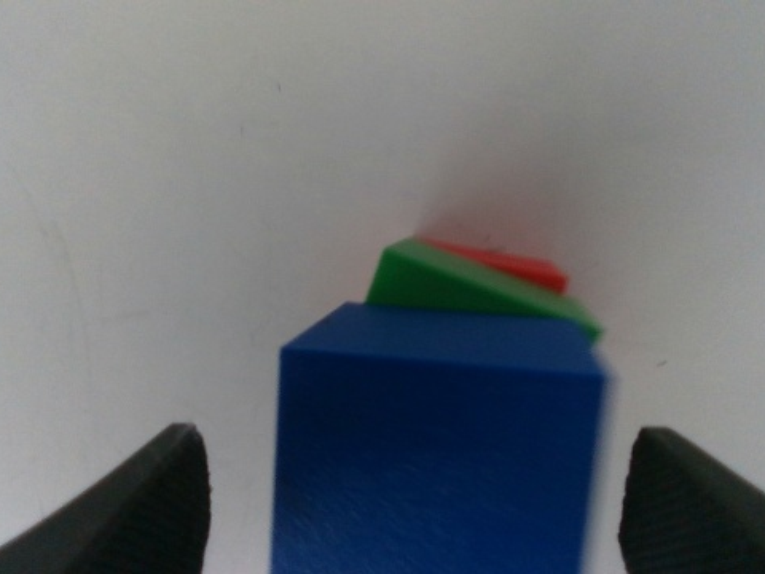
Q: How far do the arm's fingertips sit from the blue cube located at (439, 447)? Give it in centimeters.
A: Approx. 2 cm
